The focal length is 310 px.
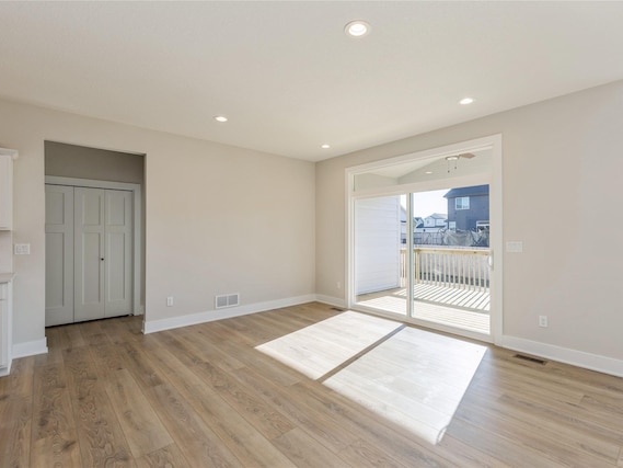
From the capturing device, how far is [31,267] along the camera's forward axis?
11.9 ft

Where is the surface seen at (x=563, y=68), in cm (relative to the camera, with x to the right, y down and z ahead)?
(220, -144, 261)

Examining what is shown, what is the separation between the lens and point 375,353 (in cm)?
343

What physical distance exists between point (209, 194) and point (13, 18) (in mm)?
2900

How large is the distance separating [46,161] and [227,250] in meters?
2.83

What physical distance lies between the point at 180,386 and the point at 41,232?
253cm

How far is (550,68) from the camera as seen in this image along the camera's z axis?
8.58ft

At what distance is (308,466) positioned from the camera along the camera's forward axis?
5.89 ft

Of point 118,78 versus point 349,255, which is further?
point 349,255

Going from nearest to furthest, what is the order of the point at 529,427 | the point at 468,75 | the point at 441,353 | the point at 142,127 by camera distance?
the point at 529,427
the point at 468,75
the point at 441,353
the point at 142,127

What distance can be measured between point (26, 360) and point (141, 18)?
3.64 metres

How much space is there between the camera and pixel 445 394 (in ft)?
8.31

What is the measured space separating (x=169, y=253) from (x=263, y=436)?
3.17 meters

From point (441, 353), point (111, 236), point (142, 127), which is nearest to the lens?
point (441, 353)

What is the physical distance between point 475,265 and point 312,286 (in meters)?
3.15

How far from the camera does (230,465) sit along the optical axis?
1830 millimetres

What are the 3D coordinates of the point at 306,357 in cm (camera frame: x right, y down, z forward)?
(-5, 134, 337)

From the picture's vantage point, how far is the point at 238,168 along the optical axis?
521cm

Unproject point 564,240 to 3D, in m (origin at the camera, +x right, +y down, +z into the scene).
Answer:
(2.62, 0.07, 3.10)

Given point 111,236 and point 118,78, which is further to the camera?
point 111,236

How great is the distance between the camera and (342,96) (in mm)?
3248

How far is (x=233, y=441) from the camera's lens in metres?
2.05

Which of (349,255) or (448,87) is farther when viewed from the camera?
(349,255)
